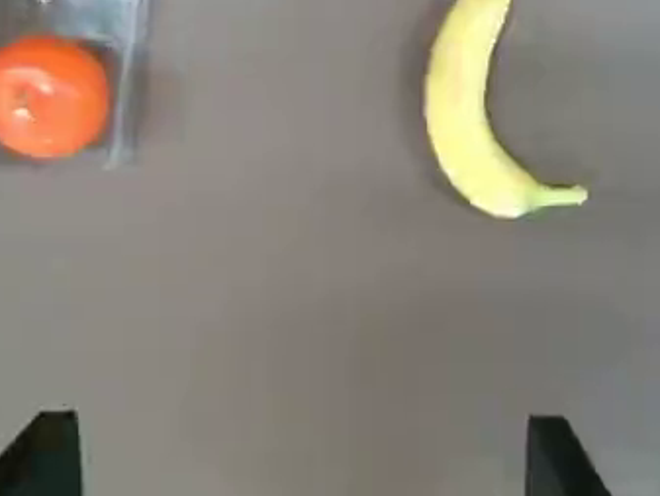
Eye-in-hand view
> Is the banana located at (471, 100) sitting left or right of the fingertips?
Right
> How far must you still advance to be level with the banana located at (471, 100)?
346 mm
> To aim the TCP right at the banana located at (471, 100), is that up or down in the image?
Up
